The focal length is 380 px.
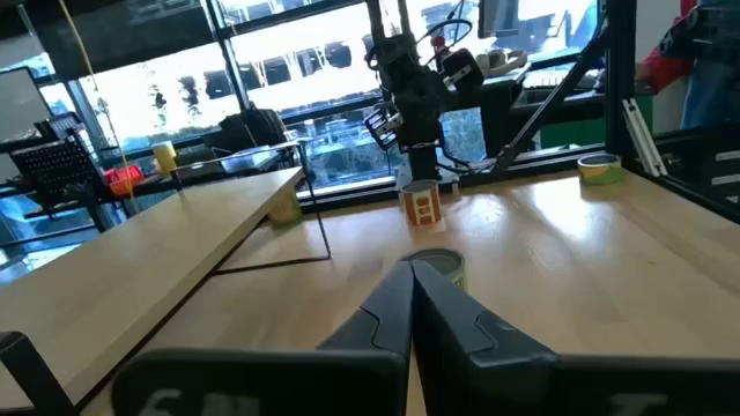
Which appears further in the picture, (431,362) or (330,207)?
(330,207)

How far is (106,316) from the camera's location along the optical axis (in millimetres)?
225

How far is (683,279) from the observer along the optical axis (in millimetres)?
361

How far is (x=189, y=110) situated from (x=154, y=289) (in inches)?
117.70

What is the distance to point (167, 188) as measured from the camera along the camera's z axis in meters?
2.144

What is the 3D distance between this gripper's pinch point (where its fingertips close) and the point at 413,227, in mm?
515

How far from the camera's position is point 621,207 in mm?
527

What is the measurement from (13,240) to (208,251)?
141.10 inches

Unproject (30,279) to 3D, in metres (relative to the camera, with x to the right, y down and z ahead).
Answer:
(-0.297, 0.058, 0.321)

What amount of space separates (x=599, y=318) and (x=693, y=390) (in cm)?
35.8

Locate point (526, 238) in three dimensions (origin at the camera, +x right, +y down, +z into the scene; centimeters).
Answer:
(20.6, 3.6, 50.1)

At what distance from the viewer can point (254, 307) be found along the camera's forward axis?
1.604 feet

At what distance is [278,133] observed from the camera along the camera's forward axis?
2560 mm

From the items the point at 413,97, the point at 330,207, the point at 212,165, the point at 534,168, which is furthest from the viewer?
the point at 212,165

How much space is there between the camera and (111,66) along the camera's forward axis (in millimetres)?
2752

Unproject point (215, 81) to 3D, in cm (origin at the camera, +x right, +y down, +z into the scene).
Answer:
(-117.1, -97.0, 277.0)

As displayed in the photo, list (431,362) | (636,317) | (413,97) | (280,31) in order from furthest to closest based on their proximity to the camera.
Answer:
(280,31) → (413,97) → (636,317) → (431,362)

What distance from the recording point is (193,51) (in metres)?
2.711

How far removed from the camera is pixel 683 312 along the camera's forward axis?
0.322 meters

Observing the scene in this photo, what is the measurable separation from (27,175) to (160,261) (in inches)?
87.43

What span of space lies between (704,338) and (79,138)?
7.698ft

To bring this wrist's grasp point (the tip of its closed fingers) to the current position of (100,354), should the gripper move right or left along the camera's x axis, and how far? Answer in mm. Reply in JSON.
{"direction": "left", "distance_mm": 147}

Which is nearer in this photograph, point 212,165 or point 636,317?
point 636,317

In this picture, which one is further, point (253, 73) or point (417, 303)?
point (253, 73)

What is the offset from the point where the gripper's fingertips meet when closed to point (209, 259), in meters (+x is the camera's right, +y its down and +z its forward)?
(-0.135, 0.017, 0.176)

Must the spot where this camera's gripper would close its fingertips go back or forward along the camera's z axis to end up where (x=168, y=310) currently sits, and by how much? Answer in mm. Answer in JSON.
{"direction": "forward", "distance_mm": 123}

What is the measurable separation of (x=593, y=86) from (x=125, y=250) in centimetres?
120.6
